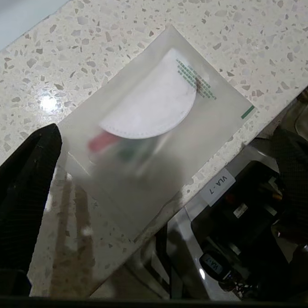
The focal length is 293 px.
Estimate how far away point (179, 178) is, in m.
0.156
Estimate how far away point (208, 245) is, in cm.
75.7
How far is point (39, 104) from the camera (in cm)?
15.5
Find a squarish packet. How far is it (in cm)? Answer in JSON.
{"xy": [152, 120], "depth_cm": 15.9}
